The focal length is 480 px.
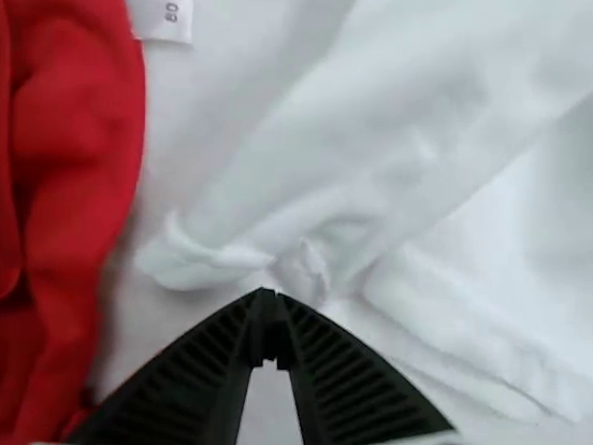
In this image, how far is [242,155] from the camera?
0.427 ft

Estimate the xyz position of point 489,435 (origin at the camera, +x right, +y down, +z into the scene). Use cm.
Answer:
(6.7, 7.4, 16.7)

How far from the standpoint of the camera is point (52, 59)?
5.02 inches

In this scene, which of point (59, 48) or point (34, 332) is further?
point (34, 332)

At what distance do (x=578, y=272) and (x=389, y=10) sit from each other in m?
0.093

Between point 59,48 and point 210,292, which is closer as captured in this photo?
point 59,48

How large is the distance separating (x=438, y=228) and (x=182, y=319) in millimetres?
88

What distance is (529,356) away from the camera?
0.151 metres

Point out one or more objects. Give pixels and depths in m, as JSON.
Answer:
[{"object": "red shirt", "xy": [42, 171], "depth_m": 0.138}]

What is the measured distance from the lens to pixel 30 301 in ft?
0.492

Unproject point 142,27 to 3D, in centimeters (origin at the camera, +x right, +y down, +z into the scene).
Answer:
(-4.0, -5.0, 12.8)

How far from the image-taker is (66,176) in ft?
0.458

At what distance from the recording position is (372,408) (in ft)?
0.293

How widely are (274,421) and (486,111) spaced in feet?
0.408

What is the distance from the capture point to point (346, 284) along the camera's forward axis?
0.146 m

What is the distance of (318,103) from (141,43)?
50mm

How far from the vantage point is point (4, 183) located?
132 mm
